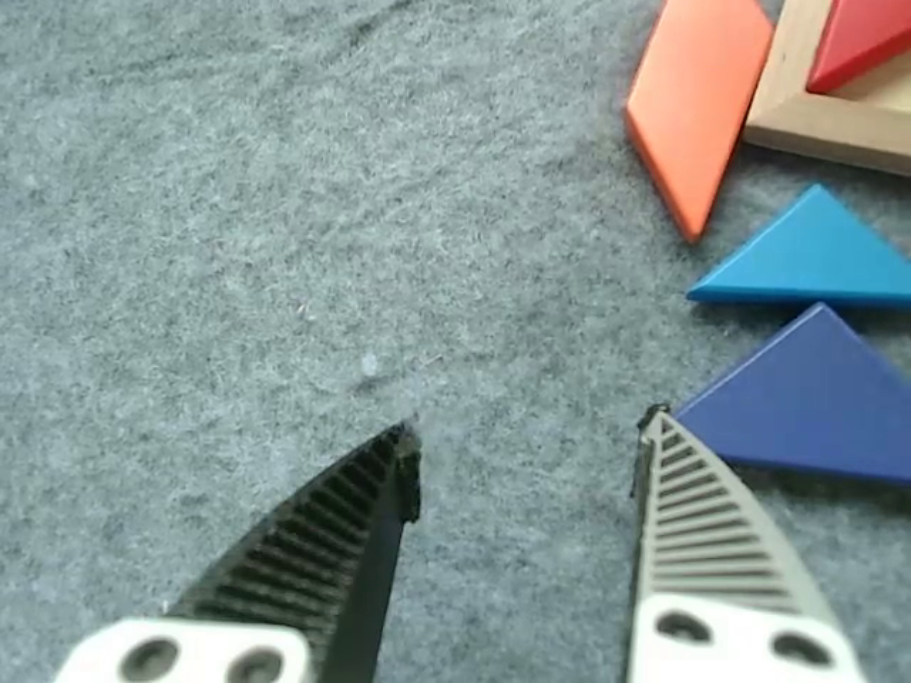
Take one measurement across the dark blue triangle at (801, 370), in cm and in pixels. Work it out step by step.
True span: about 3.1 cm
Endpoints: (789, 466), (809, 309)
Apparent span = sqrt((809 - 789)^2 + (466 - 309)^2) = 158 px
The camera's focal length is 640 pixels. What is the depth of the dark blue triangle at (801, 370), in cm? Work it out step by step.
Distance from the camera = focal length * true span / apparent span = 640 * 3.1 / 158 = 12.6 cm
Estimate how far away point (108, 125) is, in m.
0.195
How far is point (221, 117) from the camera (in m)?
0.185
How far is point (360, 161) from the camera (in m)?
0.171
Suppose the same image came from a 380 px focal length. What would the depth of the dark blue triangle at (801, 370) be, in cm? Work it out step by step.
Distance from the camera = focal length * true span / apparent span = 380 * 3.1 / 158 = 7.5 cm
